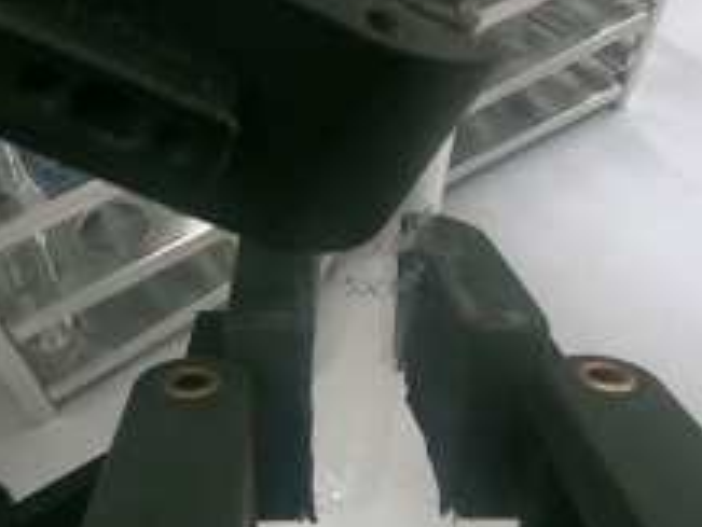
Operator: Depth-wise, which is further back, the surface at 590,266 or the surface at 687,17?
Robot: surface at 687,17
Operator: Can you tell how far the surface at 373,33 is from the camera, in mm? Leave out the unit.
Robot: 52
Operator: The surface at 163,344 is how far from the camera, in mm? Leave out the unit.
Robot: 208
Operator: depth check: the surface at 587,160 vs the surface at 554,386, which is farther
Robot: surface at 587,160
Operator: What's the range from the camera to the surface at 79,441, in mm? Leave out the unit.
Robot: 188
